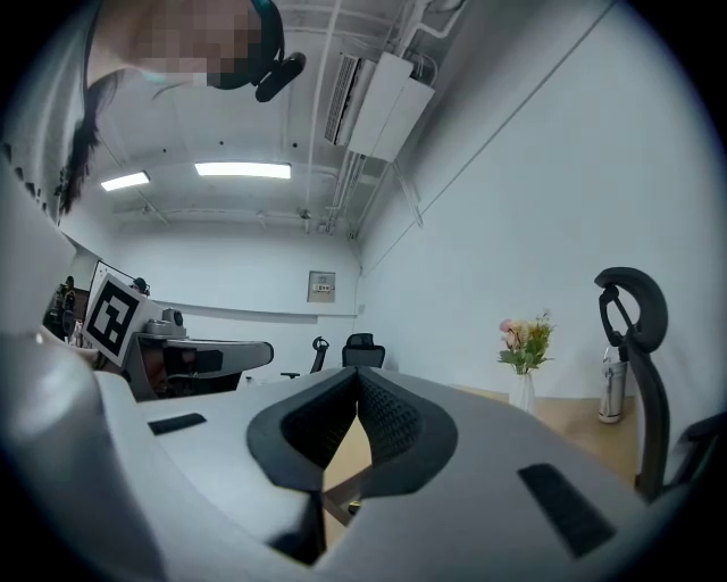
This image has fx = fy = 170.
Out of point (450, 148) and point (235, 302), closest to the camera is point (450, 148).
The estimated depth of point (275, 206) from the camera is 259 cm.
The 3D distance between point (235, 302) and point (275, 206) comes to 173 cm.
